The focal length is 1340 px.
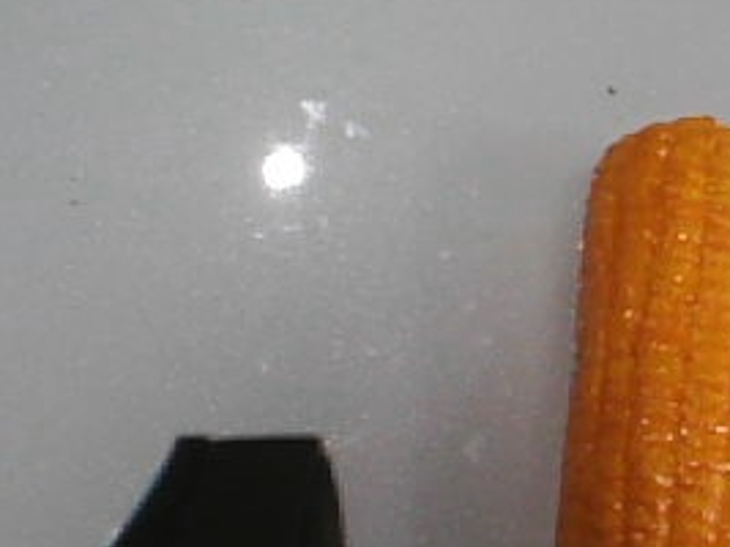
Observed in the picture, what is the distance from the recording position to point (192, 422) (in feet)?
1.06

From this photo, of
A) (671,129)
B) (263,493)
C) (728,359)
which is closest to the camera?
(263,493)

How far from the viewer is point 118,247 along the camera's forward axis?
0.34 m

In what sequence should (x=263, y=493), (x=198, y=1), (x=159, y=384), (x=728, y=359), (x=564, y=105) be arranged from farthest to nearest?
1. (x=198, y=1)
2. (x=564, y=105)
3. (x=159, y=384)
4. (x=728, y=359)
5. (x=263, y=493)

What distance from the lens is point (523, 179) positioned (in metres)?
0.34

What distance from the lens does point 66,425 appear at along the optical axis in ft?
1.07

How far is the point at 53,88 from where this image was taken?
1.212ft

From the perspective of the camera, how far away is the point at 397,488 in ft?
1.01

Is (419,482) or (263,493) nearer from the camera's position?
(263,493)

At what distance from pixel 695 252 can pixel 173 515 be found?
196 millimetres

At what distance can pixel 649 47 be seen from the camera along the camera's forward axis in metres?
0.36

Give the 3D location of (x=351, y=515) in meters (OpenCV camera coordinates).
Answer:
(-0.003, 0.054, 0.308)

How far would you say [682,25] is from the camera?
0.36 m

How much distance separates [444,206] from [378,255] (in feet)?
0.07

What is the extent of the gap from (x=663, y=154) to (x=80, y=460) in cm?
14.9

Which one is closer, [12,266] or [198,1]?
[12,266]

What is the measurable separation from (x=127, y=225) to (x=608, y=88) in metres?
0.13

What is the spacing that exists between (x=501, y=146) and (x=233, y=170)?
0.228ft

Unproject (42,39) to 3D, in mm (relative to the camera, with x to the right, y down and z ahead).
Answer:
(-87, -64, 377)

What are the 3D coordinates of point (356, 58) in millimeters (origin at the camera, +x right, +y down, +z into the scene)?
(-2, -58, 364)

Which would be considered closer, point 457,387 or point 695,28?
point 457,387

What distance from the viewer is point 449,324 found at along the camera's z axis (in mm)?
326

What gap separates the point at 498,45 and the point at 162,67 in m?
0.09
